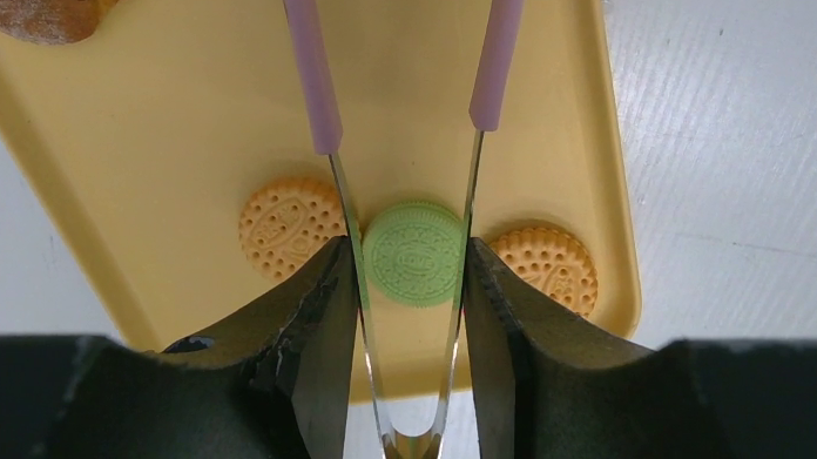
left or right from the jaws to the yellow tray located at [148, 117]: left
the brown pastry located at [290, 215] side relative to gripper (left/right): left
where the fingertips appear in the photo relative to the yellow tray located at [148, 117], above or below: below
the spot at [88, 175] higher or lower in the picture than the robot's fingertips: higher
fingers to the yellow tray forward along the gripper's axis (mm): 66
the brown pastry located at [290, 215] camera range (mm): 199
